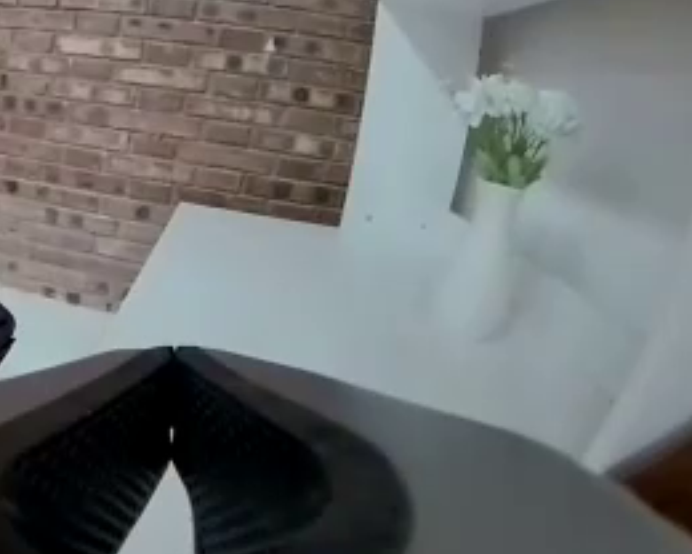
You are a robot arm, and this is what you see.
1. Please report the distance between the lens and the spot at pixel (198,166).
874 millimetres
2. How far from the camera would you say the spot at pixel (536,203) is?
758 millimetres
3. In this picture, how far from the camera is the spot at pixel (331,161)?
951 millimetres
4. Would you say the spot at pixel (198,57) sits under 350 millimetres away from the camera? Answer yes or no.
no
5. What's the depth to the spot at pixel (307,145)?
919 millimetres
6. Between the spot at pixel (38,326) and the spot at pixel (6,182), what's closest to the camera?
the spot at pixel (6,182)
